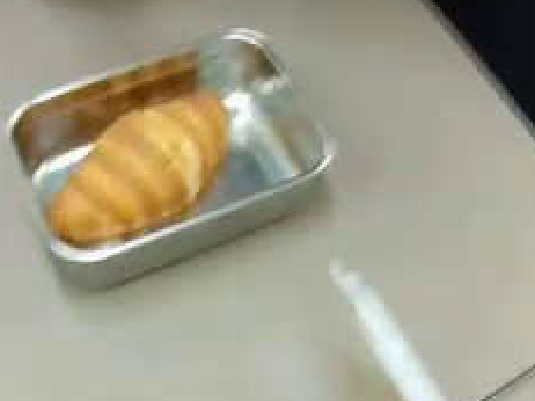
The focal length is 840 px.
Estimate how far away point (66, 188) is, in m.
0.527
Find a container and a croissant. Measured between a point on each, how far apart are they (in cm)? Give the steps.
Container: at (274, 130), depth ≈ 57.4 cm
Croissant: at (151, 165), depth ≈ 51.8 cm
Difference across the image ≈ 9.1 cm
Depth difference = 57.4 − 51.8 = 5.6 cm
Distance = √(difference across the image² + depth difference²) = √(9.1² + 5.6²) = 10.7 cm
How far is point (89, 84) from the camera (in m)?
0.533
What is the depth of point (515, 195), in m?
0.545
